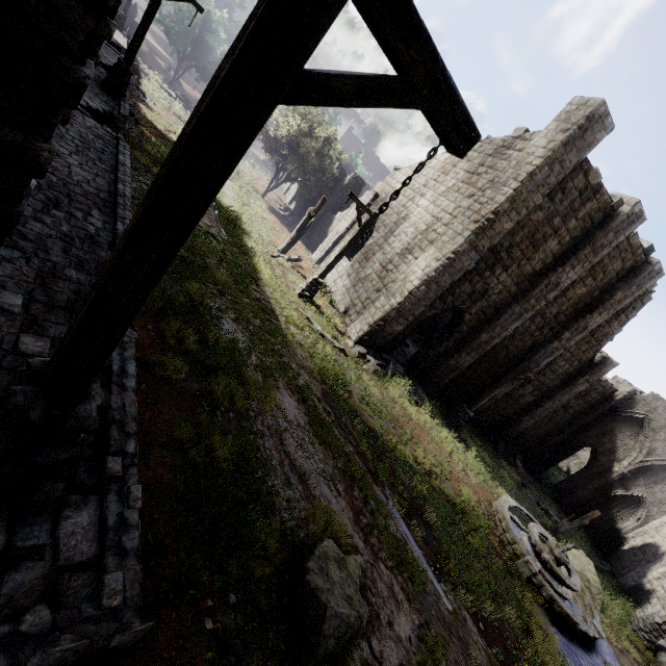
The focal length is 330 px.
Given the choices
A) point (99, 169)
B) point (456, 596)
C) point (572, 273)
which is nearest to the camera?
point (456, 596)

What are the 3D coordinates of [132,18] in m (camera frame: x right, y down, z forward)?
(-20.58, -32.35, 34.22)

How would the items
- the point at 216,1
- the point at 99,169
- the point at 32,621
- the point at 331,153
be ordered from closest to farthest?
the point at 32,621 < the point at 99,169 < the point at 331,153 < the point at 216,1

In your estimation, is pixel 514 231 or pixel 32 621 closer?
pixel 32 621

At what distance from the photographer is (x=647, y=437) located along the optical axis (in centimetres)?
2253

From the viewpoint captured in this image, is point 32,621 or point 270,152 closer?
point 32,621

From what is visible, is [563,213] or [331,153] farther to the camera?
[331,153]

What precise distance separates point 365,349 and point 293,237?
7.03 m

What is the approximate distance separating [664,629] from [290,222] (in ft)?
98.5

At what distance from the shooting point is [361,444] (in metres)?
8.94

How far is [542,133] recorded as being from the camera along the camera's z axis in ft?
40.9

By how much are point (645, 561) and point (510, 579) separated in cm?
1942

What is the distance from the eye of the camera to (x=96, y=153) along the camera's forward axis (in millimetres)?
8812

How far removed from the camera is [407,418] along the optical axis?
42.4 ft

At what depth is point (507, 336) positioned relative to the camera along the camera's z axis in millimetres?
16906

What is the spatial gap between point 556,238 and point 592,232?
1671 millimetres

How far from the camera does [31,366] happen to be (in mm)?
2645

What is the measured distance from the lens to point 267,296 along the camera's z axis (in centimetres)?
1234

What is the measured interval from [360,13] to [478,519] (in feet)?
38.0

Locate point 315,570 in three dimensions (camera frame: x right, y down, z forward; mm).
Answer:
(-263, 3643, 5102)

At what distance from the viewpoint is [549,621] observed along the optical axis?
9141 mm

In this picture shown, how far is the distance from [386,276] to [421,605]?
12.9m

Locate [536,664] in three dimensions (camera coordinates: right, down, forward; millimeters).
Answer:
(4372, 7123, 7156)
